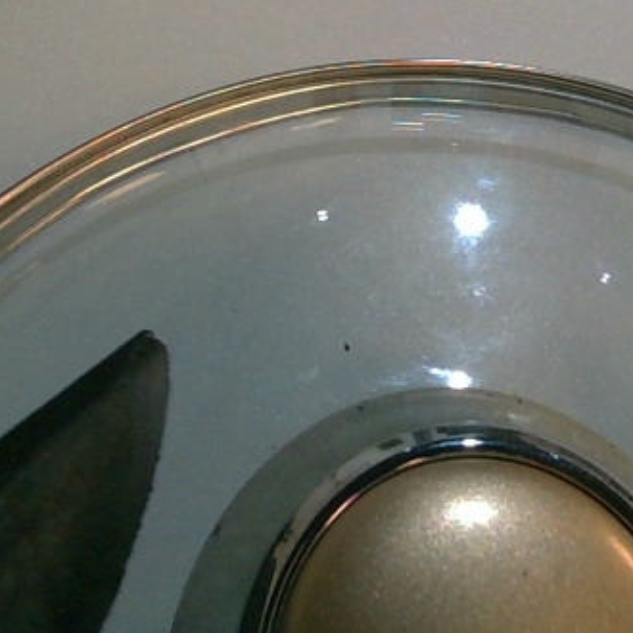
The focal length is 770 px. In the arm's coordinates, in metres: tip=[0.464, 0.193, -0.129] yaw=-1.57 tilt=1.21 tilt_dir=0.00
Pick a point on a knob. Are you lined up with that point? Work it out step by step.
Knob: pixel (490, 576)
Spot straight below the gripper: (431, 496)
Offset right in the image ≈ 0.002 m
Offset up in the image ≈ -0.027 m
Image right, in the arm's axes = (cos(yaw), sin(yaw)) = (cos(-1.57), sin(-1.57)) = (0.001, -1.000)
Image up, in the arm's axes = (-sin(yaw), cos(yaw)) = (1.000, 0.001)
Move = offset right × image right + offset up × image up = 0.002 × (0.001, -1.000) + (-0.027) × (1.000, 0.001) = (-0.027, -0.002) m
Goal = tip + move = (0.464, 0.193) + (-0.027, -0.002) = (0.437, 0.191) m
Distance to move = √((-0.027)² + (-0.002)²) = 0.027 m
Lined up (within 0.02 m)? 0.027 ≥ 0.02, so no
